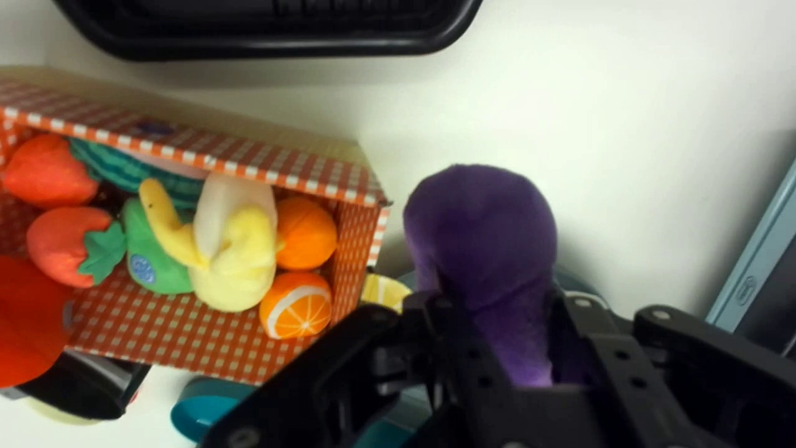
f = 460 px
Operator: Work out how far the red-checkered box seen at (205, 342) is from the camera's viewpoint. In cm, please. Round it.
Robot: It's about 34 centimetres away.
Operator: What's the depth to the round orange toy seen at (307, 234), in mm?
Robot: 326 millimetres.
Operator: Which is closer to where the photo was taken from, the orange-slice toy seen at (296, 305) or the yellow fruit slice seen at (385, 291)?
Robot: The yellow fruit slice.
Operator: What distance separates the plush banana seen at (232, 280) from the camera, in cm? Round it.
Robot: I'd estimate 27 centimetres.
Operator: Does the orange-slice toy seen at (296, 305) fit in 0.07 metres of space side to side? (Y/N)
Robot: Y.
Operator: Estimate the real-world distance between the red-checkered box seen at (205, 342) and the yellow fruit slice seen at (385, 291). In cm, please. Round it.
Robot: That's roughly 16 centimetres.
